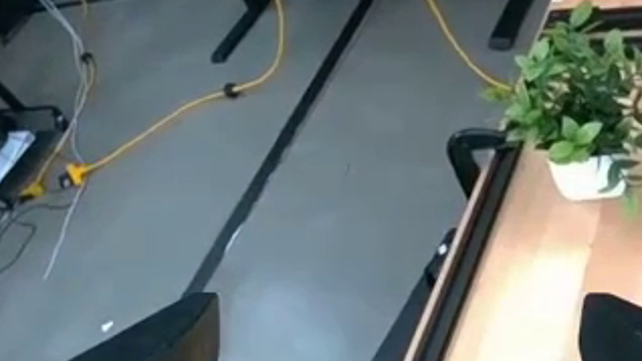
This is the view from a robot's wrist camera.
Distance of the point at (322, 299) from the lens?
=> 1.97m.
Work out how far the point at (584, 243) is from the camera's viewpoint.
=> 0.61m.
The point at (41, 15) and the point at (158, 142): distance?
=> 2.58m.
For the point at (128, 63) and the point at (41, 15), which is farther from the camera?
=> The point at (41, 15).
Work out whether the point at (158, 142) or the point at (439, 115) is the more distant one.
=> The point at (158, 142).
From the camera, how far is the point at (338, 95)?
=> 2.68m.
